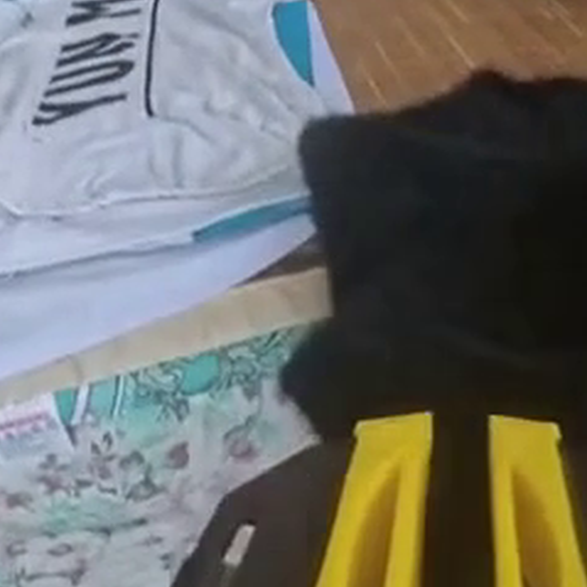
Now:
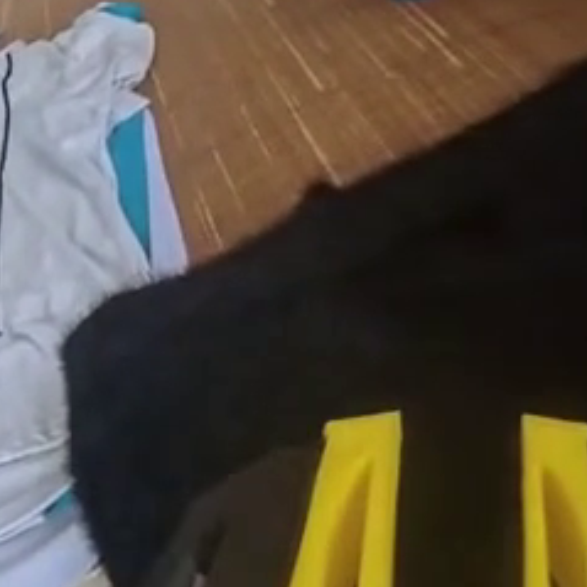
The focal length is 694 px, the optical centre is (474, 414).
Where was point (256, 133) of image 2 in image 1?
[411, 37]
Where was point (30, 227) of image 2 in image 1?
[188, 51]
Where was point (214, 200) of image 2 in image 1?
[375, 70]
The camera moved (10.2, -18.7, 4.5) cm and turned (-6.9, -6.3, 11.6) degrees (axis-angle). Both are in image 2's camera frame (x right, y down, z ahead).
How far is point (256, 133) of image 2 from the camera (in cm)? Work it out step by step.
In image 1: (411, 37)
Lens distortion: too large to triangulate
Estimated depth: about 51.5 cm
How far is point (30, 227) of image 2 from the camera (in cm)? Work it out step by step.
In image 1: (188, 51)
Lens distortion: too large to triangulate
Estimated depth: about 50.0 cm
